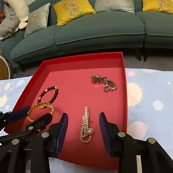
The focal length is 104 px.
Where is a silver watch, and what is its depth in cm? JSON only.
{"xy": [103, 81], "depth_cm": 23.9}
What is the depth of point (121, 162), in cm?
4.6
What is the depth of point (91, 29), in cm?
64.6
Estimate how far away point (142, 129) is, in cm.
14.9
